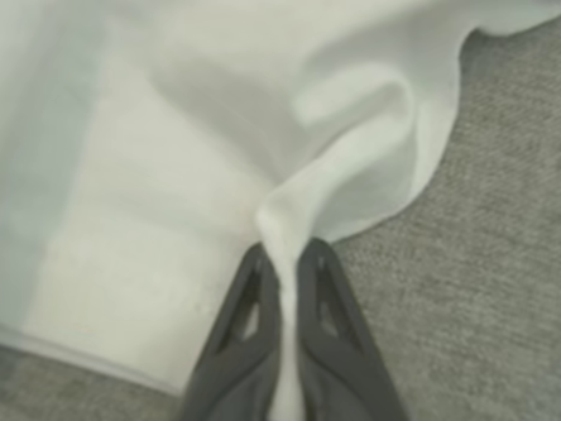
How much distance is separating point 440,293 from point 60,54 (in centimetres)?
6.5

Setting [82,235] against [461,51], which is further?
[461,51]

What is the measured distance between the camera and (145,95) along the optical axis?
0.301ft

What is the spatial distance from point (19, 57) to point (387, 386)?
0.189 feet

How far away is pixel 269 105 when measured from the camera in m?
0.087

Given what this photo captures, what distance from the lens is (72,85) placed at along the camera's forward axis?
0.289ft

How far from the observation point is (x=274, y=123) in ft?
0.289

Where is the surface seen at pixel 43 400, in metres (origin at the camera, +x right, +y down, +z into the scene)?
(-0.033, 0.027, 0.086)

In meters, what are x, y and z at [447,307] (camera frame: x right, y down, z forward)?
(0.026, 0.015, 0.096)

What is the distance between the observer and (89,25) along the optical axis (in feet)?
0.284

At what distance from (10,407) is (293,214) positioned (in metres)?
0.048

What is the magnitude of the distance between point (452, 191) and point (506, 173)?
10 mm

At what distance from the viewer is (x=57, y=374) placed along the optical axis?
0.287 ft

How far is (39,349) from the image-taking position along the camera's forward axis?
0.290 ft

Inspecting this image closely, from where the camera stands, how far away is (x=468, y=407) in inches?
3.60

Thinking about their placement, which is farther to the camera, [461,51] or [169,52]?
[461,51]

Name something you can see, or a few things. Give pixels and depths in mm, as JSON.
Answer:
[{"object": "white sleeve", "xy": [87, 108], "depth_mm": 90}]
